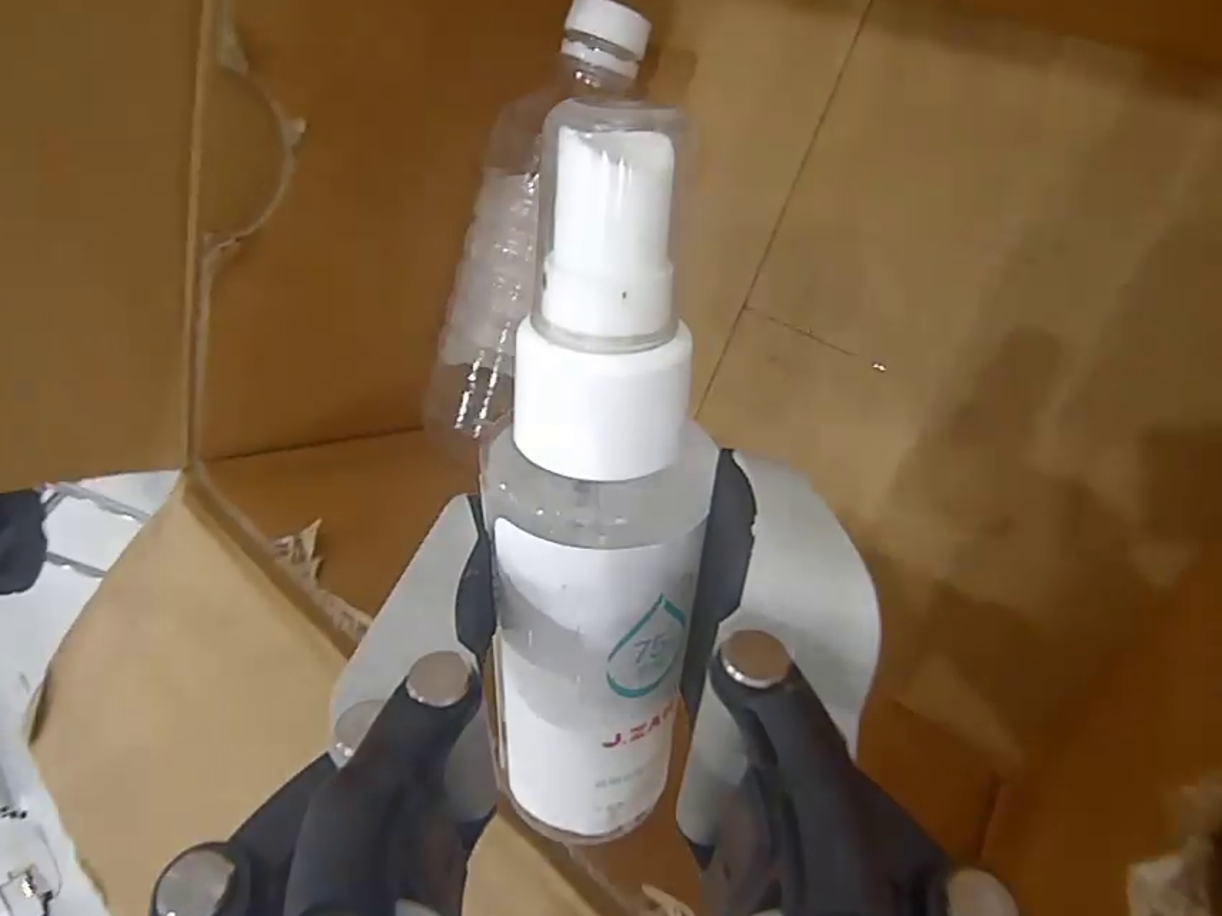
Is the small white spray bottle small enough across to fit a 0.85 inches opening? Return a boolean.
false
